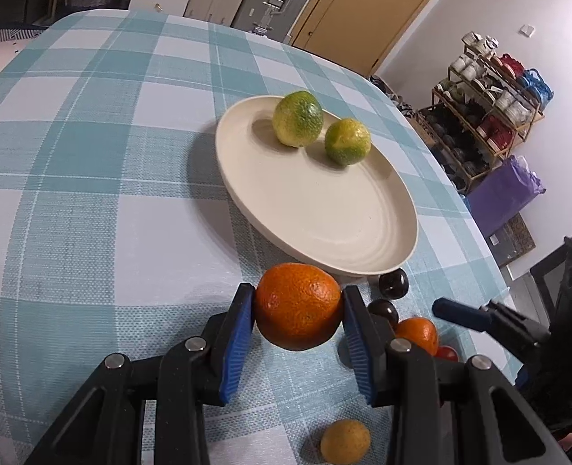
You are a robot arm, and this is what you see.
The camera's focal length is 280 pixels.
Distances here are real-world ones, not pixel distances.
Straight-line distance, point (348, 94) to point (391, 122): 11.1 centimetres.
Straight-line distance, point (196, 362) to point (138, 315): 9.0 centimetres.
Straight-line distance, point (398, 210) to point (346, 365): 18.9 centimetres.
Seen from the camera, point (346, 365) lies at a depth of 18.1 centimetres.
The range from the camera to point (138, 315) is 14.0 centimetres.
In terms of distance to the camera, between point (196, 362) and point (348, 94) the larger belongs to point (348, 94).
